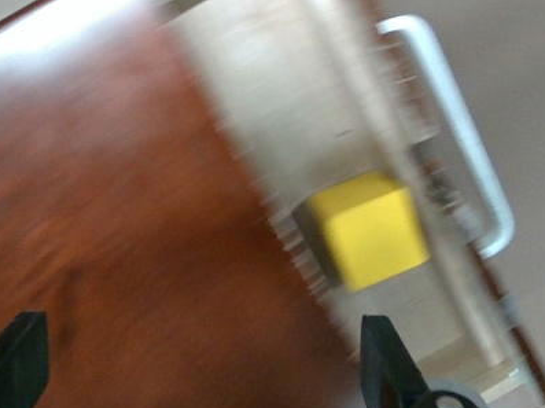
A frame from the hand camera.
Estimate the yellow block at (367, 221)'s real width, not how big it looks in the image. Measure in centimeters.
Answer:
Looks like 5.4 cm.
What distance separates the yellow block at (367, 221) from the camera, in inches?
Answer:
Approximately 11.9 in.
